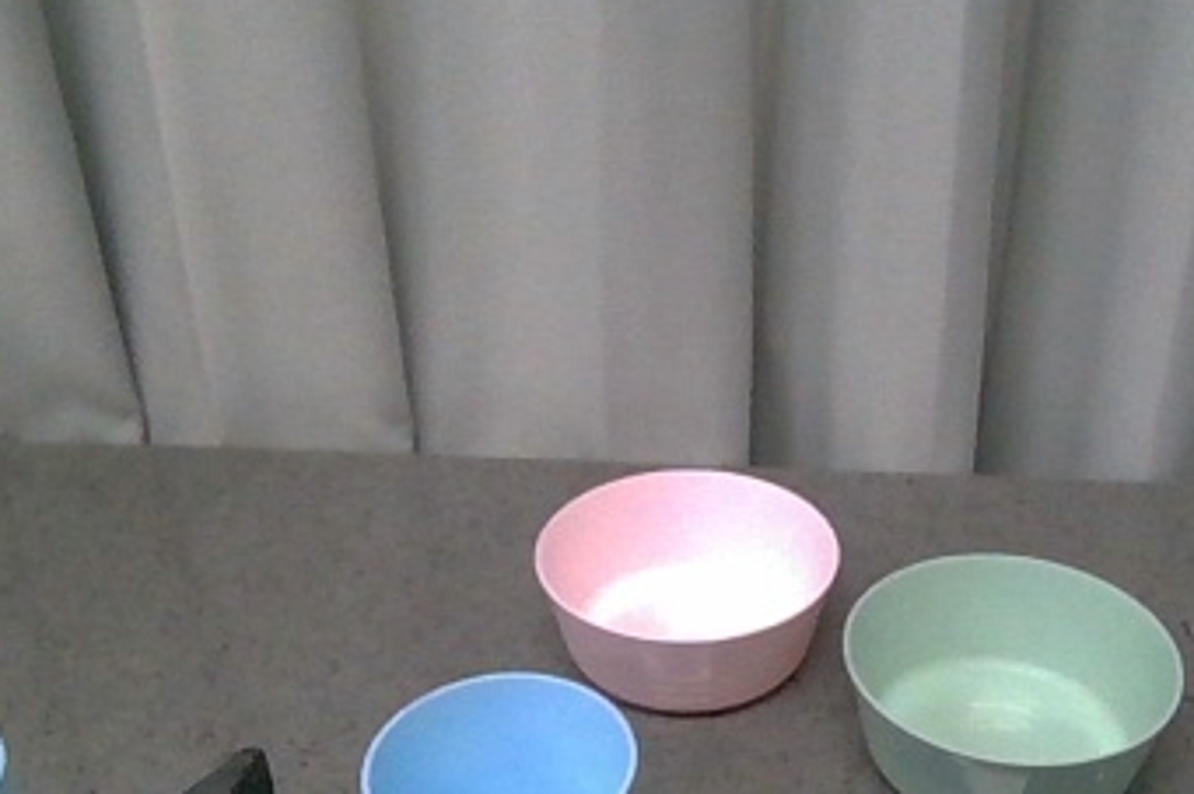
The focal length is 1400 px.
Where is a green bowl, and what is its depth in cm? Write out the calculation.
Pixel: (1013, 676)
Edge pixels: (859, 694), (1181, 694)
Size in the image = 1181 - 859 = 322 px
True size: about 11.7 cm
Distance from the camera = focal length * true size / size in the image = 1400 * 11.7 / 322 = 50.9 cm
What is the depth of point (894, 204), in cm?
63.8
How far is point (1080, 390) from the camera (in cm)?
70.8
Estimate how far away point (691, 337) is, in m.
0.672
